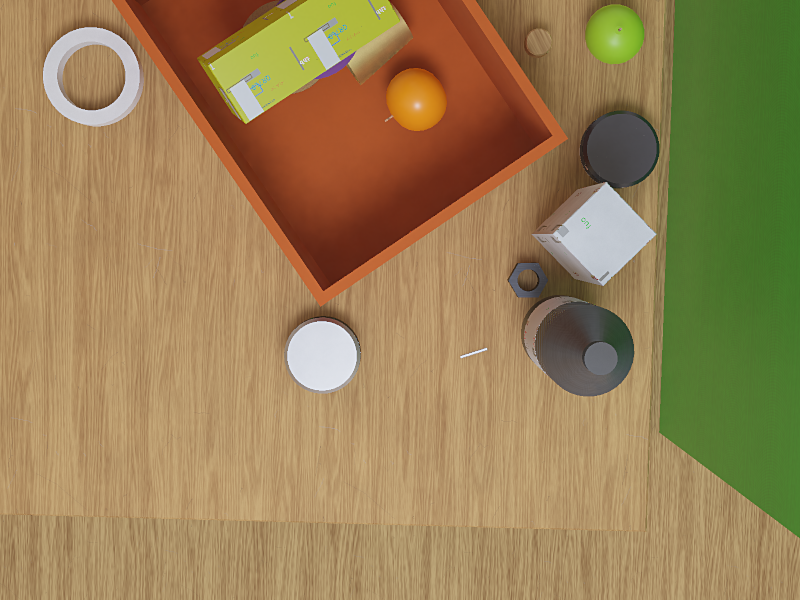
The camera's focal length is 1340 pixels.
Give me the range from the camera to the box at pixel 594,234. 1.3 meters
How far does the camera sit from the can at pixel 322,354? 1.5 meters
depth check: the nut at pixel 538,286 vs the spot at pixel 732,309, which is farther the spot at pixel 732,309
Checking: how far is the cylinder at pixel 538,43 from my camera right now? 1.5 meters
I'd like the distance from the camera to the spot at pixel 342,133. 1.5 meters
Of the spot at pixel 319,228 and the spot at pixel 747,389, which has the smaller depth? the spot at pixel 319,228
